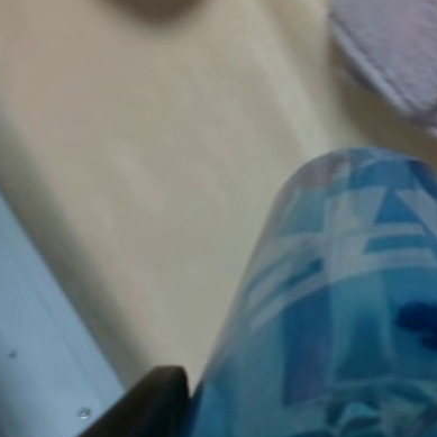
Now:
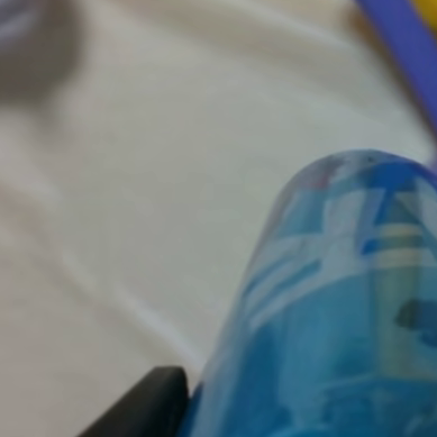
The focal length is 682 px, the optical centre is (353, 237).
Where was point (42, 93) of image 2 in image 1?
out of view
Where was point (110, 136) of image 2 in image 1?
out of view
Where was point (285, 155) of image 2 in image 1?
out of view
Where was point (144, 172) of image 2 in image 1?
out of view
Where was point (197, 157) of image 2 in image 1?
out of view
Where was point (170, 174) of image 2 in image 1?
out of view
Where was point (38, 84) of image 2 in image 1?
out of view
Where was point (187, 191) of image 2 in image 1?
out of view
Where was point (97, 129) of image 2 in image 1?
out of view
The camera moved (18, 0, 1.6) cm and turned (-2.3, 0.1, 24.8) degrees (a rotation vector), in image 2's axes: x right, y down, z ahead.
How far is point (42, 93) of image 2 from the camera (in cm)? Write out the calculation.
Same point in image 1: out of view, so can't triangulate
Depth ≈ 30.8 cm
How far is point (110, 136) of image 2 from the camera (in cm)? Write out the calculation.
Same point in image 1: out of view, so can't triangulate
Depth ≈ 31.6 cm
